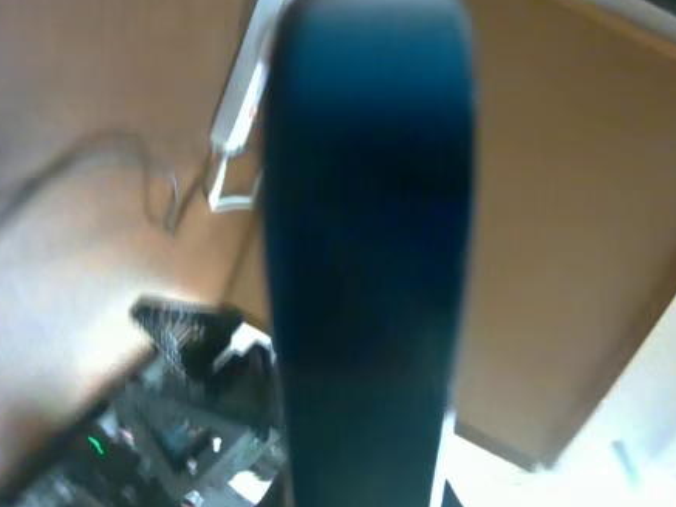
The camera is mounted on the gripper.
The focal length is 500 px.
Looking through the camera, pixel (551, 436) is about 1008 millimeters away.
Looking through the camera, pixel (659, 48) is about 795 millimeters away.
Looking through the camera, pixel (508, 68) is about 847 millimeters away.
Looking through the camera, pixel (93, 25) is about 328 millimeters away.
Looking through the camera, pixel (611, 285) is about 898 millimeters away.
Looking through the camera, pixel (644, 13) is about 782 millimeters away.
